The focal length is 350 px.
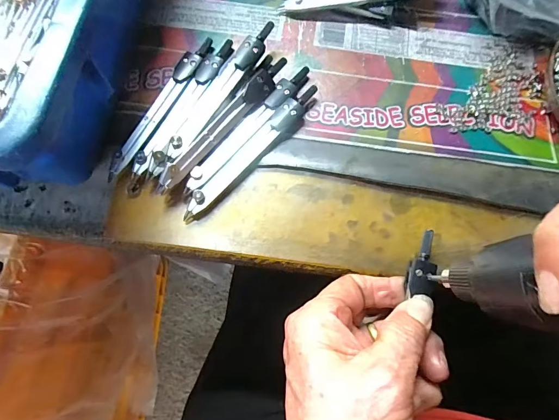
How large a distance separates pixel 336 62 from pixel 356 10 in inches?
1.70

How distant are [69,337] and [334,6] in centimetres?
44.4

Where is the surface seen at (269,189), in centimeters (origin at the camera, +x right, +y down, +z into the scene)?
(-0.6, -1.3, 21.3)

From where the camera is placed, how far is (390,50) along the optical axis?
0.808 feet

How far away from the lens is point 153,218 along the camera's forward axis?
206 mm

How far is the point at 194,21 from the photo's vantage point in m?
0.252

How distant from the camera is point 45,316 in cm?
38.3

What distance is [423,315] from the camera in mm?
177

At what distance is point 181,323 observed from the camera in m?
0.806

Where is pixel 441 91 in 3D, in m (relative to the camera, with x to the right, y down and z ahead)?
(0.110, -0.080, 0.235)

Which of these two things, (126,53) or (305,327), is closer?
(305,327)

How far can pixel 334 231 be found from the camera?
0.206 meters

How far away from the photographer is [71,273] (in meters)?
0.410

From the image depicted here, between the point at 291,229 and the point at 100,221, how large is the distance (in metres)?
0.114

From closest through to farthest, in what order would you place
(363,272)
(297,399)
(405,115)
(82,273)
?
(297,399) → (363,272) → (405,115) → (82,273)

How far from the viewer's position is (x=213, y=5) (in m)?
0.257

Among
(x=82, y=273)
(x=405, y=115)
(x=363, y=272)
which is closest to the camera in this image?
(x=363, y=272)

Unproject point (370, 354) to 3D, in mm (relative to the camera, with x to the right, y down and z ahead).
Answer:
(41, 65, 155)

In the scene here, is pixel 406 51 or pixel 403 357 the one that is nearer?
pixel 403 357

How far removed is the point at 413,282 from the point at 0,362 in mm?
361

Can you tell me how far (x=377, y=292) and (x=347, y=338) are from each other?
4.0 cm

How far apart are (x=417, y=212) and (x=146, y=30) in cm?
22.2

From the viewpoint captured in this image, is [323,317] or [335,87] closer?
[323,317]
